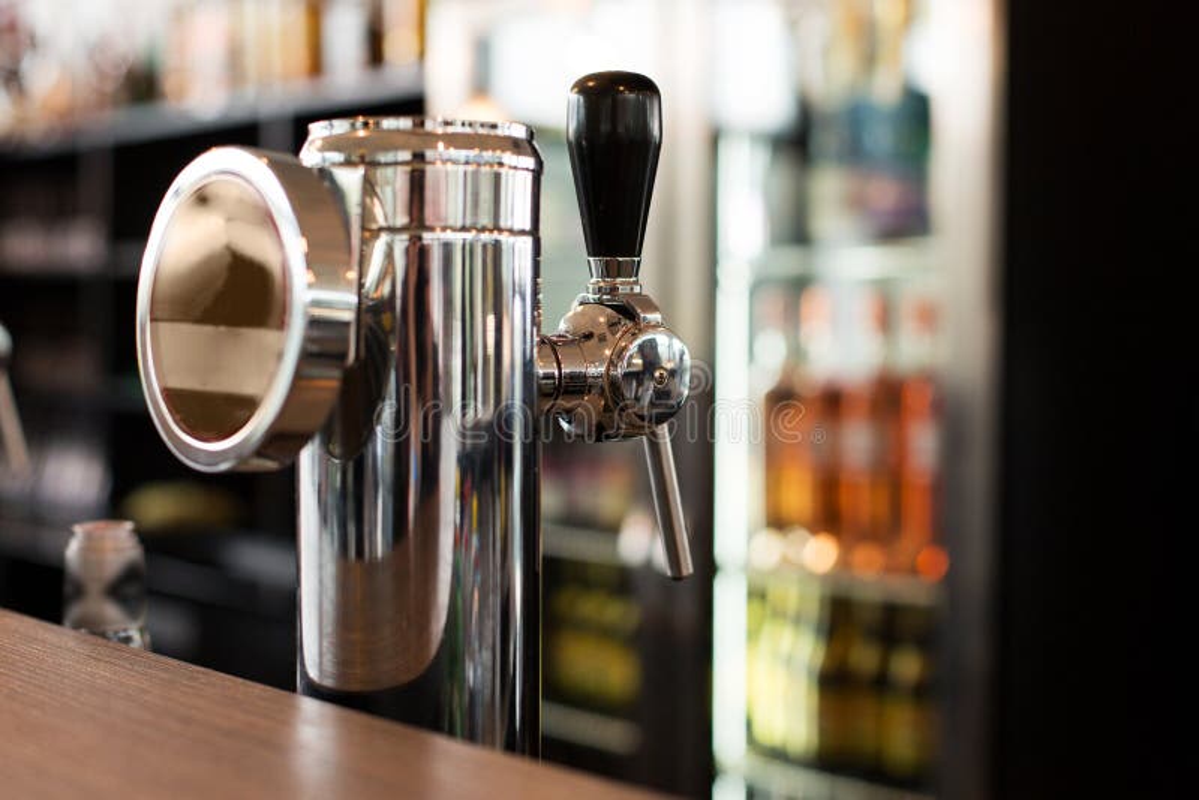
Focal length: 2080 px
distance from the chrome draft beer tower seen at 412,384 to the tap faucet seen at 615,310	6.4 in
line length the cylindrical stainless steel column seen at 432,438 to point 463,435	0.6 in
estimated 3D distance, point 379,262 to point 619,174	6.6 in
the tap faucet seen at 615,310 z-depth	41.0 in
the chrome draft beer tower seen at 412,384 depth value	35.9 in
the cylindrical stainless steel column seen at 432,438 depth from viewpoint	35.9 in
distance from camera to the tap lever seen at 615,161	40.6 in
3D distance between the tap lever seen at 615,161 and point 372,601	10.3 in
